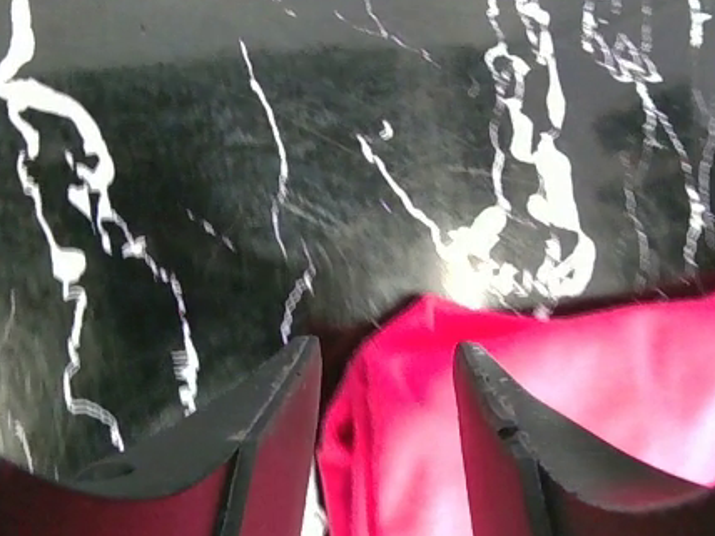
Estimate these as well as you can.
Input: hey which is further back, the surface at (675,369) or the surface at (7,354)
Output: The surface at (675,369), I'd say.
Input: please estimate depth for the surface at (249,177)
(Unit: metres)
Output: 0.167 m, roughly.
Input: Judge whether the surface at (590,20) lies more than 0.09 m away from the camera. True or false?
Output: true
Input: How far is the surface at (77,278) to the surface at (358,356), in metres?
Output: Roughly 0.073 m.
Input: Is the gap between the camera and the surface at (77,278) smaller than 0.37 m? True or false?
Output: true
